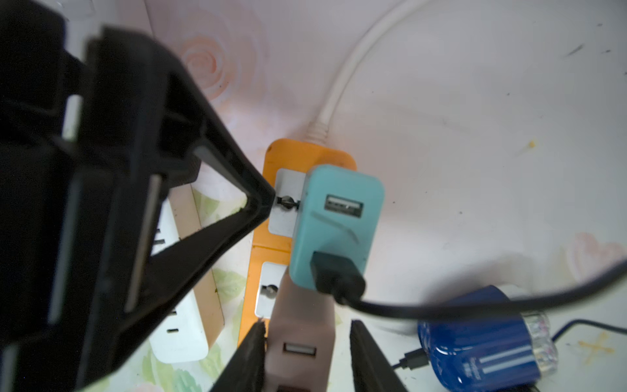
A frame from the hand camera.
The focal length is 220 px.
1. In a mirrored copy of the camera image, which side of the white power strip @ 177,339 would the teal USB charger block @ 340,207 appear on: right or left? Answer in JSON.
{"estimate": "left"}
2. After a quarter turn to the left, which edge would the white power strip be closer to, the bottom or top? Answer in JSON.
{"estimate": "bottom"}
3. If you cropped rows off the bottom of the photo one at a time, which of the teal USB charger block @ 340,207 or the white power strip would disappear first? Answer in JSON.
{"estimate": "the white power strip"}
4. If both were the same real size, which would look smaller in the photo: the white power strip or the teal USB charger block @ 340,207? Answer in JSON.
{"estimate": "the white power strip"}
